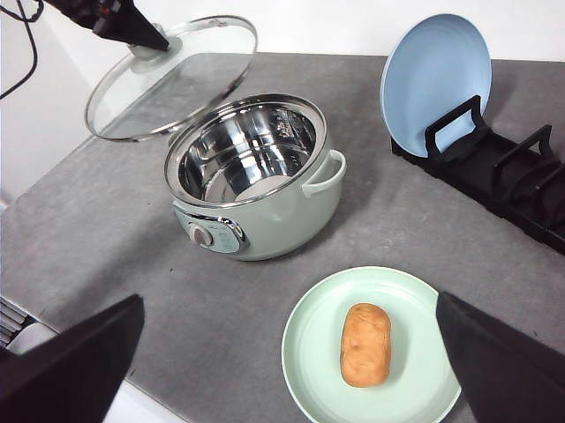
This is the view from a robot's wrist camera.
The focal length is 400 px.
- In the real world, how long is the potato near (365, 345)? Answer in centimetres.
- 8.8 centimetres.
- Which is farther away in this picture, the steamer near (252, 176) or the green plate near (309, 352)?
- The steamer.
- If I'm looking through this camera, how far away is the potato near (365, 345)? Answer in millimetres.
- 410 millimetres.
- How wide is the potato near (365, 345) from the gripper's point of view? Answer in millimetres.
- 51 millimetres.
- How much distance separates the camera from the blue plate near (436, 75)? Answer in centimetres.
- 60.1 centimetres.
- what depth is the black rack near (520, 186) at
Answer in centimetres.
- 53.4 centimetres.
